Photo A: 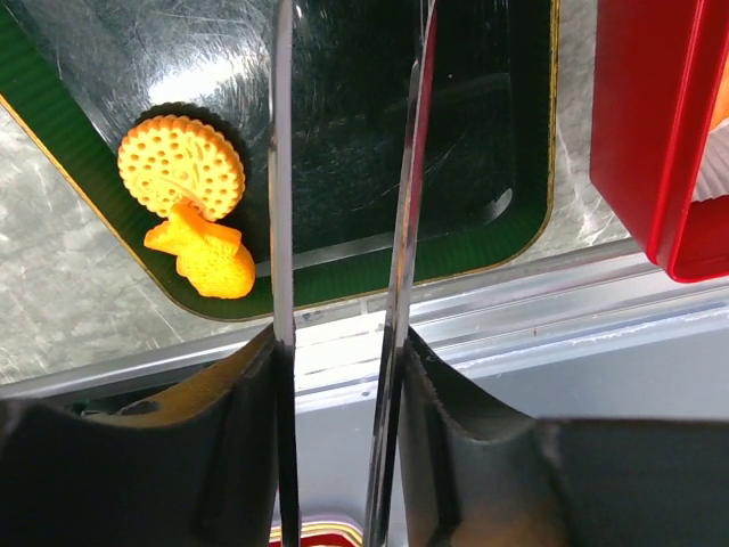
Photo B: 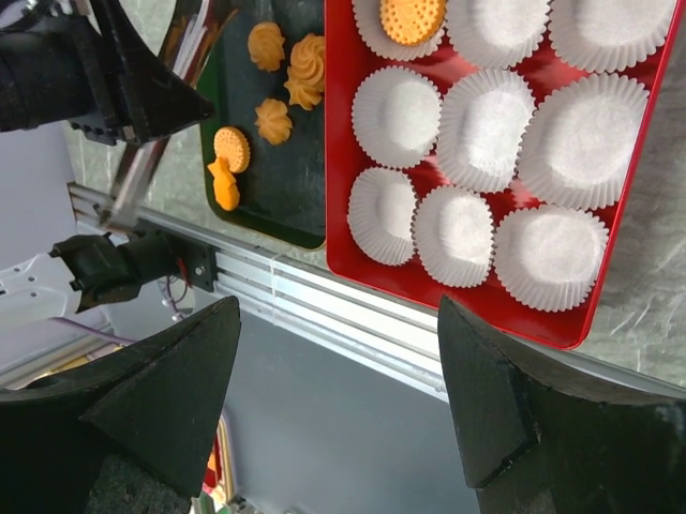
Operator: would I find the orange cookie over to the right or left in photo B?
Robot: left
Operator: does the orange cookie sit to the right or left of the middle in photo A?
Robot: left
